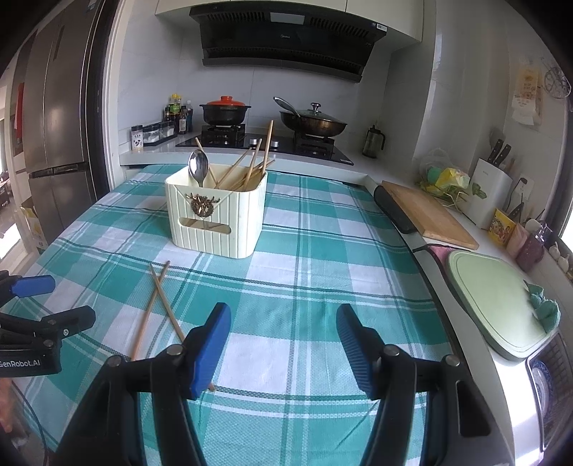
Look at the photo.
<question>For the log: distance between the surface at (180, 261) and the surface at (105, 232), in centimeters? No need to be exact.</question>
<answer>23 cm</answer>
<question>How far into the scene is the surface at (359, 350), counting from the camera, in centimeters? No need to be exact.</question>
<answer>It's about 8 cm away.</answer>
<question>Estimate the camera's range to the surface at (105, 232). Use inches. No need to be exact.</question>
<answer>Close to 15 in.</answer>
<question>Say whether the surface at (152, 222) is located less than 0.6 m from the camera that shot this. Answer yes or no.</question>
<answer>yes</answer>
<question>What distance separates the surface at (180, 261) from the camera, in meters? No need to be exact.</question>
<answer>I'd say 0.35 m.</answer>
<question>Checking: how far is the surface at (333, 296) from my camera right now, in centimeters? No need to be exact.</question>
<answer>About 33 cm.</answer>
